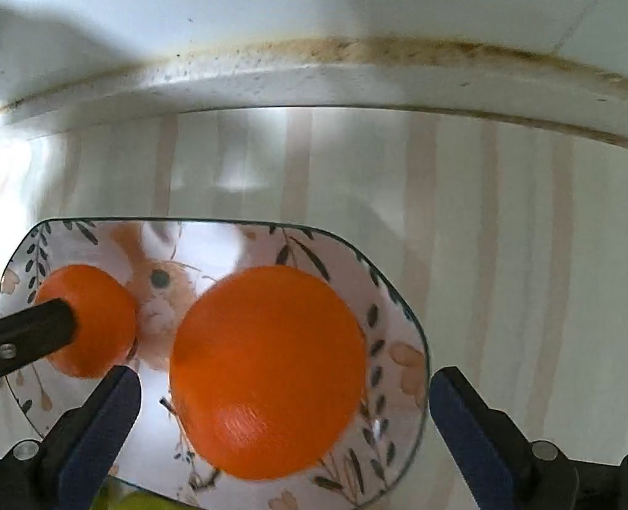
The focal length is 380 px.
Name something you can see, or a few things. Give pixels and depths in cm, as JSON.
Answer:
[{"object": "flowered plate", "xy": [384, 332], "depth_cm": 16.8}]

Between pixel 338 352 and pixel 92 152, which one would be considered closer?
pixel 338 352

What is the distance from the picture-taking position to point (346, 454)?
6.91 inches

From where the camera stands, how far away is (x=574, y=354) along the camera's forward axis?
0.168 m

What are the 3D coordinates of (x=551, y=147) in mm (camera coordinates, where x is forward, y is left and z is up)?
(172, -130, 58)

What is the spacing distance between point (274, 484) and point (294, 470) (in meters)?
0.073

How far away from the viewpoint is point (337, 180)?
7.49 inches

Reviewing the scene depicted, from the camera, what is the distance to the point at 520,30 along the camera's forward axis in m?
0.117

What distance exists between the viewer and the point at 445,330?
18.1 centimetres

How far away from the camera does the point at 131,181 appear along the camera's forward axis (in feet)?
0.688

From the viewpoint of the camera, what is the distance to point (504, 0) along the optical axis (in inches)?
4.00

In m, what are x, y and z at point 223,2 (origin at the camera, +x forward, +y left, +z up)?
(0.119, 0.032, 0.097)

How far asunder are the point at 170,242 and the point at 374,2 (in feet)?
0.481

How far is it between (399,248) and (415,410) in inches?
3.06

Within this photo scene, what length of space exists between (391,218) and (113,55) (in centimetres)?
16.3

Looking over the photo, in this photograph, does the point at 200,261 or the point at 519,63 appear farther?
the point at 200,261

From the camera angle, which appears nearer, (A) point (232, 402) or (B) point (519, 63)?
(A) point (232, 402)

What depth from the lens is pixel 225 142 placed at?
0.656 ft
